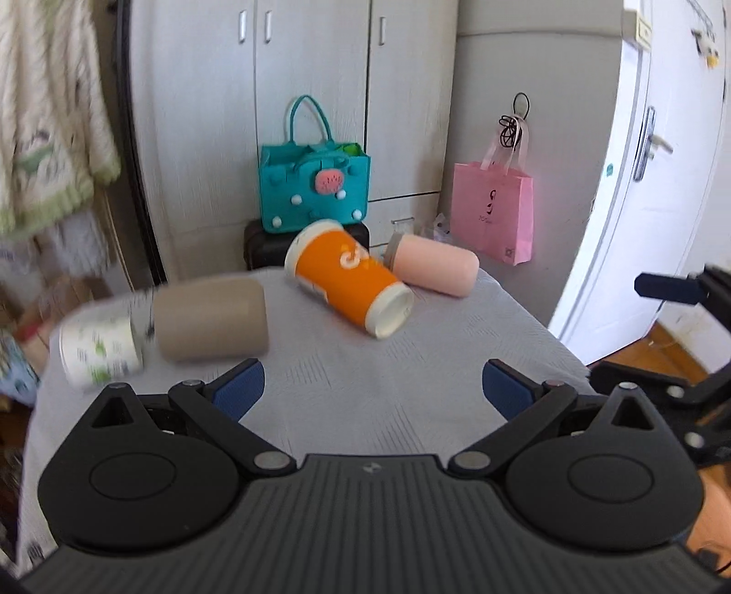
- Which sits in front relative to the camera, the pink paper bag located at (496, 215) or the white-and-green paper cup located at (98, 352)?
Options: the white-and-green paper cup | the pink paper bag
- the white-and-green paper cup
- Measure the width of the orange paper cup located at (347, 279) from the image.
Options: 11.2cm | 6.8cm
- 6.8cm
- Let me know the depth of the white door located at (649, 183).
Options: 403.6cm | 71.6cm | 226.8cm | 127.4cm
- 71.6cm
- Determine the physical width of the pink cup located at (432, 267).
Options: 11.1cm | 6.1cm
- 6.1cm
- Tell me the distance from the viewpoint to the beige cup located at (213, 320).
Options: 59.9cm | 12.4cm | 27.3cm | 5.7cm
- 27.3cm
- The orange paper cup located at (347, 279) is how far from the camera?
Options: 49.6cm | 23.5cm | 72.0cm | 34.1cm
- 34.1cm
